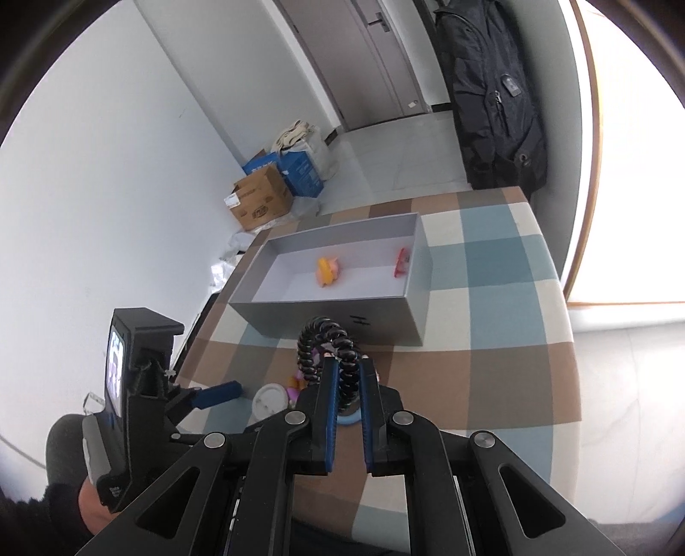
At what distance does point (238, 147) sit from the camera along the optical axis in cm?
124.4

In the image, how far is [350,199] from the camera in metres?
1.30

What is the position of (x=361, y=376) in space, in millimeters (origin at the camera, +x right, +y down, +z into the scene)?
(5, 31, 103)

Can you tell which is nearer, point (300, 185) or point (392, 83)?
point (300, 185)

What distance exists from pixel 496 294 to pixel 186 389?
0.29 m

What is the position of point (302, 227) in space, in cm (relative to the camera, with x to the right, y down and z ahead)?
(-7.7, -11.4, 41.5)

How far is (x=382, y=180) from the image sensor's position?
131.0 centimetres

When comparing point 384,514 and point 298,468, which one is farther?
point 384,514

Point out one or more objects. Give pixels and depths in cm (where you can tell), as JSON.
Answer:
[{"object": "black spiral hair tie", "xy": [315, 342]}, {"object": "black backpack", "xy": [497, 99], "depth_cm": 27.8}, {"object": "grey box", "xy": [285, 312], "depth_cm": 22.3}]

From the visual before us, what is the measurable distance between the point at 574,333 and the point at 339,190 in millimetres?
1318

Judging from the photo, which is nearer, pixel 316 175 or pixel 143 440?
pixel 143 440

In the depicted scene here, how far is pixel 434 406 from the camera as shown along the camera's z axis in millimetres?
172

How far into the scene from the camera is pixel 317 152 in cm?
142.8

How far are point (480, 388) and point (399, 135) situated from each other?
2023 mm

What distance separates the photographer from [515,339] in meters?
0.17

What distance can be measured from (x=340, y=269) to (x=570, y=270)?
1.368 ft

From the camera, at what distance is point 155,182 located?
0.82 m

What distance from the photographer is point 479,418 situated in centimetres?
15.2
